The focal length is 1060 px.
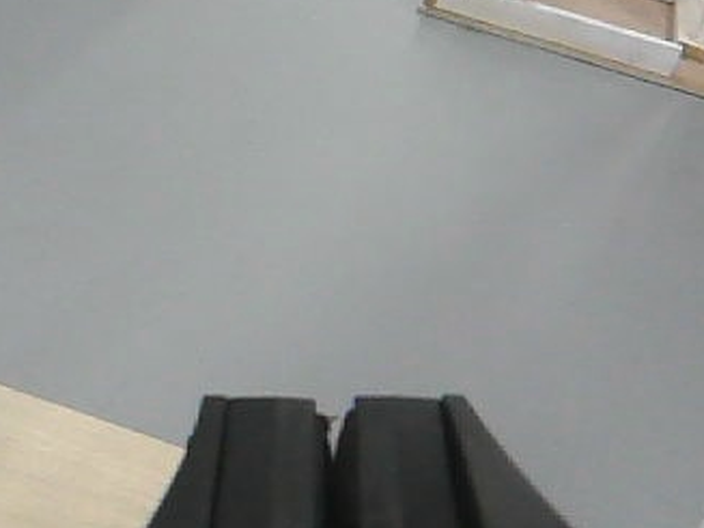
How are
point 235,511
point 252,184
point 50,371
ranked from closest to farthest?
point 235,511
point 50,371
point 252,184

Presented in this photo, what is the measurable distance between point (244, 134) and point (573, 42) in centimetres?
94.0

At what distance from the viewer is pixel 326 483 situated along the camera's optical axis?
96mm

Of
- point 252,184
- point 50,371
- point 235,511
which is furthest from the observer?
point 252,184

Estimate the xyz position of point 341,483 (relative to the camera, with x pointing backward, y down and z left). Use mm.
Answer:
(-96, 19, 1)

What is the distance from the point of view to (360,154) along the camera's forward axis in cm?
196.3

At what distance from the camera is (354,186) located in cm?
187.8

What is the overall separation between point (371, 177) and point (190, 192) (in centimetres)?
33.6

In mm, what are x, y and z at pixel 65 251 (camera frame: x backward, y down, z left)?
(-1590, -20, 426)

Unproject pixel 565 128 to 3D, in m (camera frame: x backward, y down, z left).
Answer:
(-2.193, -0.280, -0.437)

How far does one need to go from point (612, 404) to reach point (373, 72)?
94.4 centimetres

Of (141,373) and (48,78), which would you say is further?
(48,78)

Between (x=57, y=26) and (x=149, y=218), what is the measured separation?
632 millimetres

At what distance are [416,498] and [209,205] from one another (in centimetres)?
167.7

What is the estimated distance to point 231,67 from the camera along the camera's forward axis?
2.11m

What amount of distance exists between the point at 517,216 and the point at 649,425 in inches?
19.39

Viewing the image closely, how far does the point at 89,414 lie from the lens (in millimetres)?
1366

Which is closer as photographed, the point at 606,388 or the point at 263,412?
the point at 263,412

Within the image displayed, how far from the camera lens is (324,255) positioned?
170.6 centimetres

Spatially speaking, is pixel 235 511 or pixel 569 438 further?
pixel 569 438

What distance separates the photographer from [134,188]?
5.722ft

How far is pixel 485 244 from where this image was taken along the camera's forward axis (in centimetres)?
182.0

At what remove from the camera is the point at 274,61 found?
7.129ft
